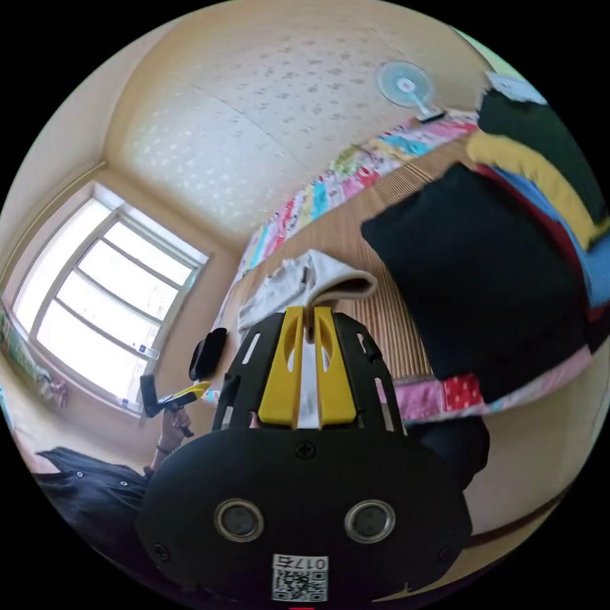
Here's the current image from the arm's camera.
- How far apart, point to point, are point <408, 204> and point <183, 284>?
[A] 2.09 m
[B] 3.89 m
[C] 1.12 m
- A
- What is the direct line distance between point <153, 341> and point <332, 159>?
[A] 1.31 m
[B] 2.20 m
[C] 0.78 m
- B
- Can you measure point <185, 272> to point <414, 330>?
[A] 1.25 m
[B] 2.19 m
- B
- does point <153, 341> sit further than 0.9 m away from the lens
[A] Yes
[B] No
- A
